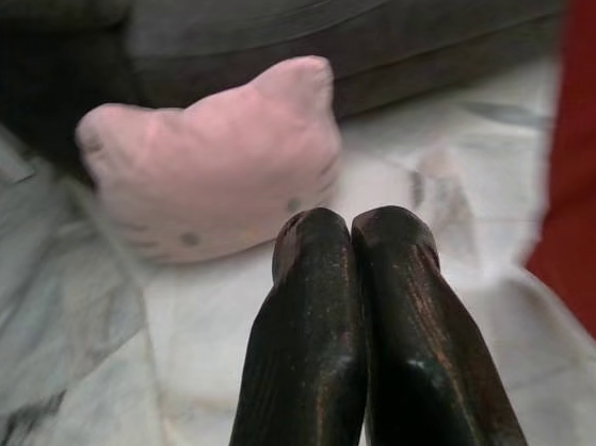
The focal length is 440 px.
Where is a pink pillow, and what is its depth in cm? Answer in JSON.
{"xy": [203, 180], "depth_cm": 66.9}
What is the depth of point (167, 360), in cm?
76.1
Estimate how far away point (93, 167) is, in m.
0.664
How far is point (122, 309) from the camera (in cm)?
81.7
